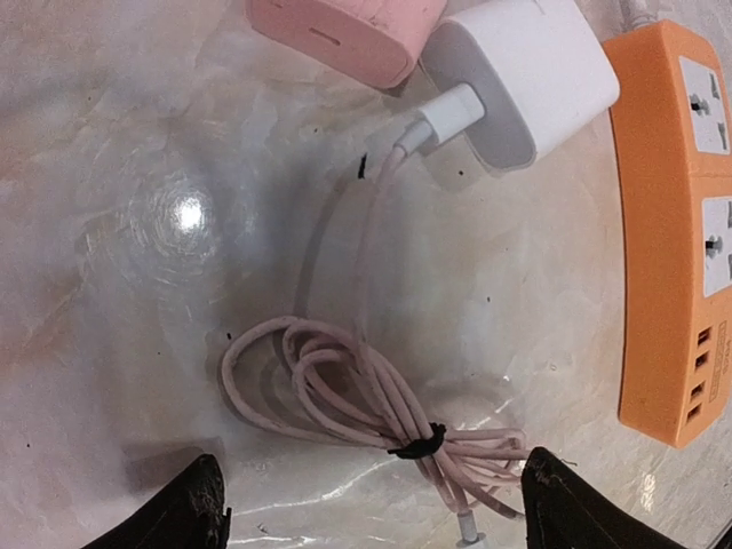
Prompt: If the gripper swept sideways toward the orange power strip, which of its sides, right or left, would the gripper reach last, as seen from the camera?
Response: Right

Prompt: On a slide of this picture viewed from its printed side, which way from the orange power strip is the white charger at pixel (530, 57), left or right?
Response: Left

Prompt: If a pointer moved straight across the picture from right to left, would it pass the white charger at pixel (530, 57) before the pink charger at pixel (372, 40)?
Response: Yes

